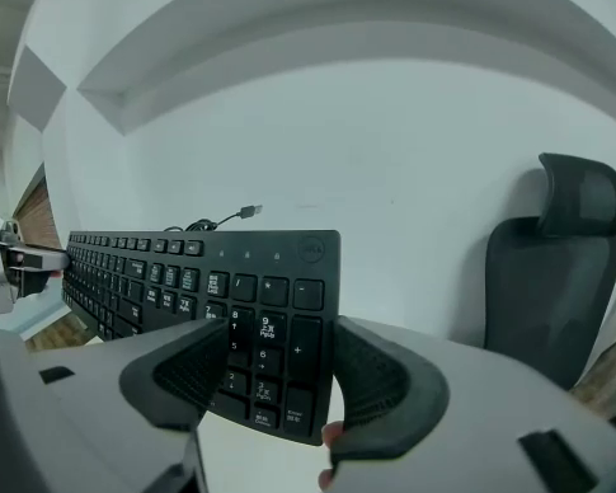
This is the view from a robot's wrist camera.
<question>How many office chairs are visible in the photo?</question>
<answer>There is one office chair visible.</answer>
<question>The spot at <315, 121> is how far from the camera, in inches? Return JSON.</question>
<answer>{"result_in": 11.7}</answer>
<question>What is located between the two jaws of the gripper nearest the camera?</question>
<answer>One end of a black keyboard is between the two jaws of the gripper.</answer>
<question>Is the keyboard at <170, 272> less than 11 inches away from where the picture was taken? Return JSON.</question>
<answer>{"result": true}</answer>
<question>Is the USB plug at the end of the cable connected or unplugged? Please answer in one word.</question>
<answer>Unplugged</answer>
